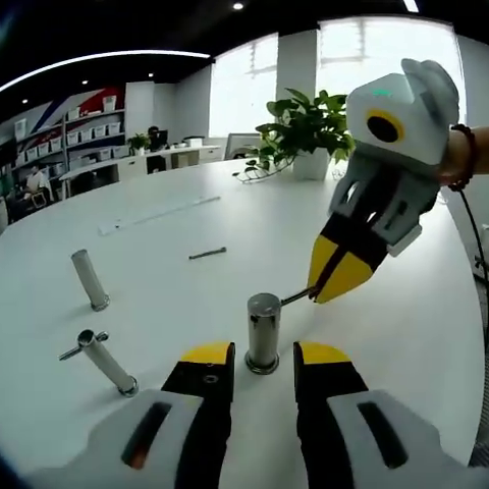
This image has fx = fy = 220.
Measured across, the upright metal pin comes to 0.7 in.
